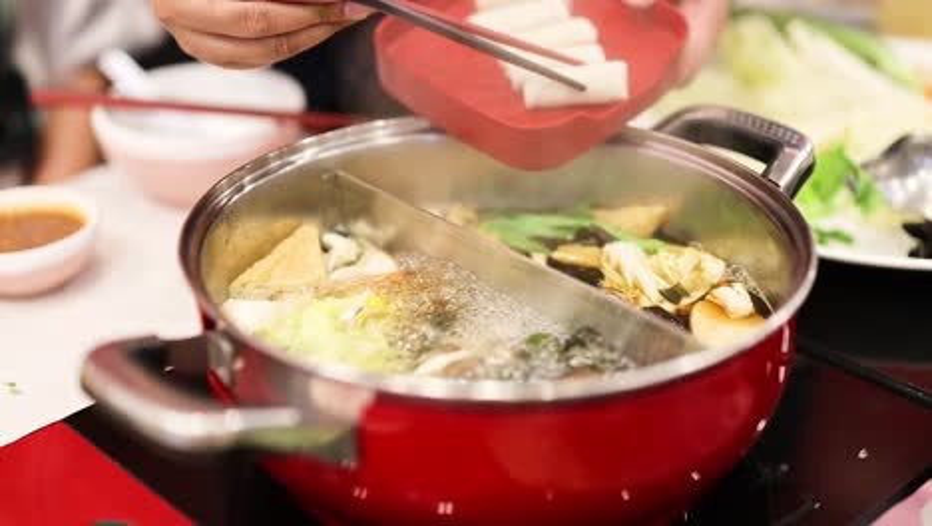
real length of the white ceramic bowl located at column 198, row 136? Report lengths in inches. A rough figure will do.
5
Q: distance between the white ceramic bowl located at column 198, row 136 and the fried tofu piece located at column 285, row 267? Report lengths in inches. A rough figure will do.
11
